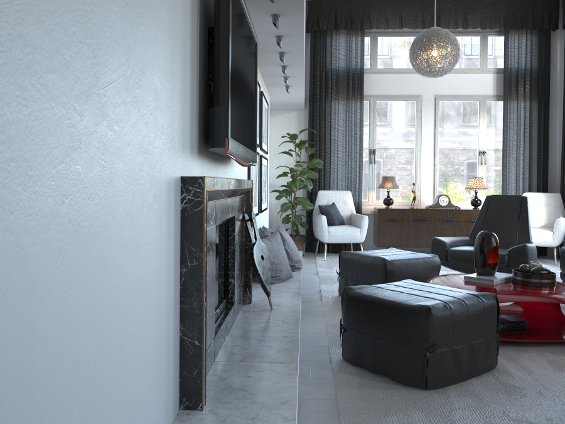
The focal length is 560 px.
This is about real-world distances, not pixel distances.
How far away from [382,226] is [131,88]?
586 cm

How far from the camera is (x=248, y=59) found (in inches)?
108

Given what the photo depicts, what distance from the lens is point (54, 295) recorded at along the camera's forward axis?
2.95 ft

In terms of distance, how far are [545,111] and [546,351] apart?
495 centimetres

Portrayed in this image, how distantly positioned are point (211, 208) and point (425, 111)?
568 cm

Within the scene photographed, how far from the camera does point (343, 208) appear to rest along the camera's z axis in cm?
710

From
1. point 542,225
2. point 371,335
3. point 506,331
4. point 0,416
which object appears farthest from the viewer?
point 542,225

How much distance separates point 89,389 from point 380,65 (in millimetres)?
6848

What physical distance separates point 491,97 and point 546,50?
0.87 meters

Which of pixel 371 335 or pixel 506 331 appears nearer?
pixel 371 335

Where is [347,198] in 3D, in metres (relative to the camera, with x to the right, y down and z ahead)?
(0.83, -0.18, 7.12)

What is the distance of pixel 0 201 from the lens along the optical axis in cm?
73

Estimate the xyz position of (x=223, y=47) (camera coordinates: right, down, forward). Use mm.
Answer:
(-217, -609, 2037)

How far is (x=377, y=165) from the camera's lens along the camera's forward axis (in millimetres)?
7368

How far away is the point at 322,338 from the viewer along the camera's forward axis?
10.7 ft

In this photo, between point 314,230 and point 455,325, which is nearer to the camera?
point 455,325

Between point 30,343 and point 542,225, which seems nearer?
point 30,343

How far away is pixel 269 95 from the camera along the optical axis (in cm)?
618

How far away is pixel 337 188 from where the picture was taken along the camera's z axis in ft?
23.8

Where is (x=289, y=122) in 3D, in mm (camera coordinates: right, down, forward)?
(96, -1186, 7365)

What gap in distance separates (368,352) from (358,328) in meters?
0.12

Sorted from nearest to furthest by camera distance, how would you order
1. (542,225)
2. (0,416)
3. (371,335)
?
(0,416) → (371,335) → (542,225)

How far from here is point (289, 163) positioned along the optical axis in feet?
24.3
